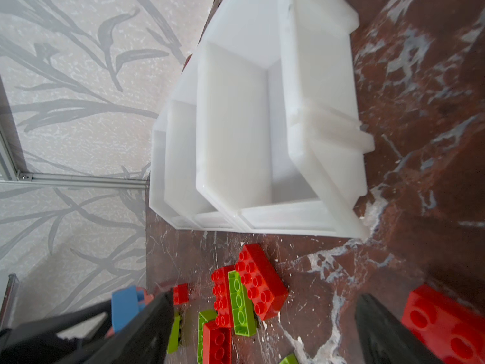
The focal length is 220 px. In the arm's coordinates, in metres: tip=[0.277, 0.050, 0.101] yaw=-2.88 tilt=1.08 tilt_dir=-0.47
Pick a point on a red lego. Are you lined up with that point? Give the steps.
Red lego: at (267, 292)
Where the gripper would land if lowered straight down: (369, 270)
Offset right in the image ~ -0.088 m
Offset up in the image ~ -0.030 m
Image right, in the arm's axes = (cos(yaw), sin(yaw)) = (cos(-2.88), sin(-2.88)) = (-0.966, -0.259)
Image up, in the arm's axes = (-sin(yaw), cos(yaw)) = (0.259, -0.966)
Move = offset right * image right + offset up * image up = -0.088 * (-0.966, -0.259) + (-0.030) * (0.259, -0.966) = (0.077, 0.052) m
Goal = tip + move = (0.277, 0.050) + (0.077, 0.052) = (0.354, 0.102) m
Length of the move = sqrt(0.077**2 + 0.052**2) = 0.093 m
Lined up (within 0.02 m)? 0.093 >= 0.02, so no
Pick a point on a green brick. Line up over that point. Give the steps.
Green brick: at (242, 304)
Where the gripper would land if lowered straight down: (369, 270)
Offset right in the image ~ -0.147 m
Offset up in the image ~ -0.058 m
Image right, in the arm's axes = (cos(yaw), sin(yaw)) = (cos(-2.88), sin(-2.88)) = (-0.966, -0.259)
Image up, in the arm's axes = (-sin(yaw), cos(yaw)) = (0.259, -0.966)
Move = offset right * image right + offset up * image up = -0.147 * (-0.966, -0.259) + (-0.058) * (0.259, -0.966) = (0.127, 0.094) m
Goal = tip + move = (0.277, 0.050) + (0.127, 0.094) = (0.404, 0.144) m
Length of the move = sqrt(0.127**2 + 0.094**2) = 0.158 m
Already lined up (within 0.02 m)? 0.158 >= 0.02, so no
